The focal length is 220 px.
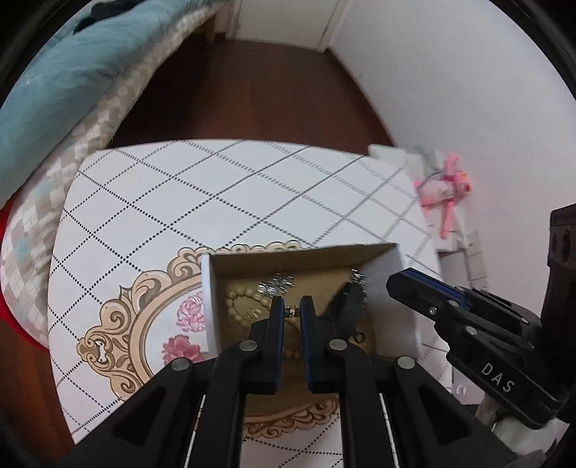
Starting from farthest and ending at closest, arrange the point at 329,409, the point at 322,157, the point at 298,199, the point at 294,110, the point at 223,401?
1. the point at 294,110
2. the point at 322,157
3. the point at 298,199
4. the point at 329,409
5. the point at 223,401

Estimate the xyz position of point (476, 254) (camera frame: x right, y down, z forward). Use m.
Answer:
(0.691, 0.036, 0.601)

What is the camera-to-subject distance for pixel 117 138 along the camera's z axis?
27.17 inches

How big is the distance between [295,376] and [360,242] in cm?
17.8

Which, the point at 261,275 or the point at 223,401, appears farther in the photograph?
the point at 261,275

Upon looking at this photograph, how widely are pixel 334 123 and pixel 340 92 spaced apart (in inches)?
16.52

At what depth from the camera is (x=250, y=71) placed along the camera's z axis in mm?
1076

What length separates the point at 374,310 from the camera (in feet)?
0.76

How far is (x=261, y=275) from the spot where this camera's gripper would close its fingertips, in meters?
0.09

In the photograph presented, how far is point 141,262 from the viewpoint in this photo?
0.19 metres

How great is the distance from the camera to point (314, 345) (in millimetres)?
82

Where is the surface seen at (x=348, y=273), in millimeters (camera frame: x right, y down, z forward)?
(68, 34, 249)

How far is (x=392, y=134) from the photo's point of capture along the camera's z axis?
1002 mm

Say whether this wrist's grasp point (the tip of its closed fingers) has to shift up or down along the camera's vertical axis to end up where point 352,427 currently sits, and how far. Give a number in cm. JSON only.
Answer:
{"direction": "down", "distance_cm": 1.6}

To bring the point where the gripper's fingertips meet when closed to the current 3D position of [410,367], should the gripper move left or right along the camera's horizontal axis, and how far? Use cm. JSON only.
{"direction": "right", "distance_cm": 4.4}

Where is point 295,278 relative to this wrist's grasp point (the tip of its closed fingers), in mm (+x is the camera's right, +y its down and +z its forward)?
(6, 1, 100)

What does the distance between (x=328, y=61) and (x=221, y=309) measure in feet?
6.95

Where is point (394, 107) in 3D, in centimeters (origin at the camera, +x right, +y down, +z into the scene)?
(57.1, -74.8, 93.8)

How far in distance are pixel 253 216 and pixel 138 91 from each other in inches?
17.80

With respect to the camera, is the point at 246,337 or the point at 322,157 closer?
the point at 246,337

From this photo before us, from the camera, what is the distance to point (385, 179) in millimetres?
329

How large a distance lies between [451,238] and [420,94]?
0.70 meters

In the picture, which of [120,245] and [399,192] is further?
[399,192]

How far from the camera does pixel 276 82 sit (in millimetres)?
1084

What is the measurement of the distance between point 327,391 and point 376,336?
19.0cm

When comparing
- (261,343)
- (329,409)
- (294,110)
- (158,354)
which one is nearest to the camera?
(261,343)

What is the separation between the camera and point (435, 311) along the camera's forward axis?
0.11 metres
